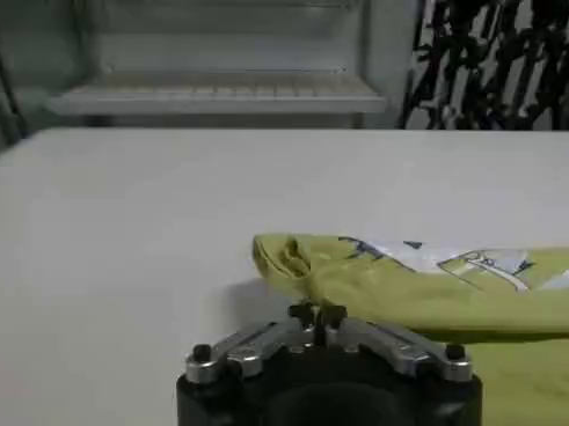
[INFO] measured depth of the point at column 476, row 273: 284 millimetres.
[INFO] larger camera distance the point at column 534, row 102 or the point at column 480, row 337: The point at column 534, row 102.
[INFO] the point at column 534, row 102 → the point at column 246, row 59 length: 1031 millimetres.
[INFO] measured depth of the point at column 208, row 174: 457 millimetres.
[INFO] depth of the point at column 451, row 24: 1122 millimetres.
[INFO] the point at column 418, row 32 vs the point at column 246, row 59 closest: The point at column 418, row 32.
